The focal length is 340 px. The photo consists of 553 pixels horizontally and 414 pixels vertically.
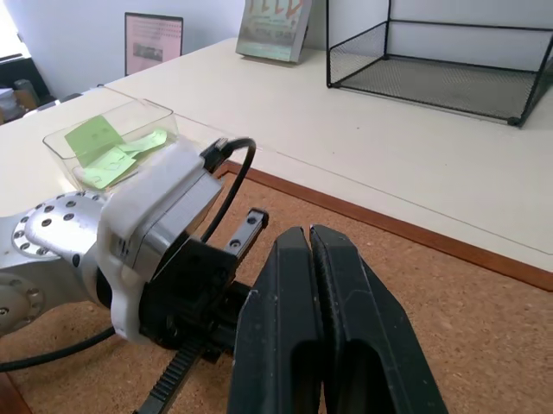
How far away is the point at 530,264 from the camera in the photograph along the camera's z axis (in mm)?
262

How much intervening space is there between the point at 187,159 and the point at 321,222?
0.660 ft

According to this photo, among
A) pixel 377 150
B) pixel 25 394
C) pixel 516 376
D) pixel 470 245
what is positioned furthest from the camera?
pixel 377 150

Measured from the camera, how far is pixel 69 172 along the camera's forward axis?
1.356 feet

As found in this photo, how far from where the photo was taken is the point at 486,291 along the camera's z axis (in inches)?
9.43

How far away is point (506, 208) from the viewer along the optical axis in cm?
31.3

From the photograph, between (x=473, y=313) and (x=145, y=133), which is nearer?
(x=473, y=313)

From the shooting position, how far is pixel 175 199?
0.415ft

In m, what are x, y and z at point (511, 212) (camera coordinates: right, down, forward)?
(0.222, 0.005, 0.307)

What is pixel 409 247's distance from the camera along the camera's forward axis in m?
0.280

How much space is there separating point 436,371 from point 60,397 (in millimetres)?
237

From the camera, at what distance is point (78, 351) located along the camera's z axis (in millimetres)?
235

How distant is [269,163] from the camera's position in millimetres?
420

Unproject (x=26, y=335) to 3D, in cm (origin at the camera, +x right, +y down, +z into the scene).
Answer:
(-18.7, 9.8, 25.6)

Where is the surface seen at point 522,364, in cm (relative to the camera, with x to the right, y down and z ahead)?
(15.0, 9.4, 19.9)

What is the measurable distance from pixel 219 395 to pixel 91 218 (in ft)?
0.429

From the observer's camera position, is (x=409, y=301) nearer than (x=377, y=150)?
Yes

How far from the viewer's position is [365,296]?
6.5cm

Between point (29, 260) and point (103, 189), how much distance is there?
0.820 feet

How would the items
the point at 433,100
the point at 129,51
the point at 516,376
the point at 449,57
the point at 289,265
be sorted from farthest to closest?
the point at 129,51
the point at 449,57
the point at 433,100
the point at 516,376
the point at 289,265

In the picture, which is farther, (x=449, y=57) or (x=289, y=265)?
(x=449, y=57)

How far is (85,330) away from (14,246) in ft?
0.305

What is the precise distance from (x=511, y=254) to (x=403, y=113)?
273mm
